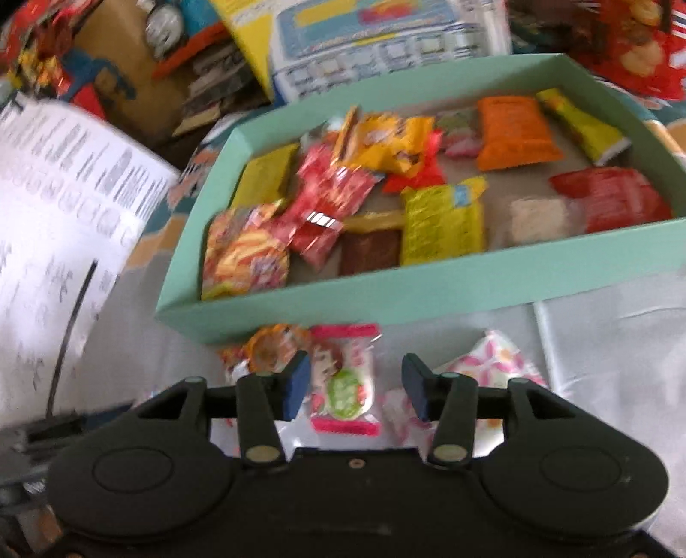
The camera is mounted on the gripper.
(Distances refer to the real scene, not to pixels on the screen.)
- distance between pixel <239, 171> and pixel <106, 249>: 11 inches.
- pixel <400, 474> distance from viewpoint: 2 inches.
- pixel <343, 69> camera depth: 13 inches.
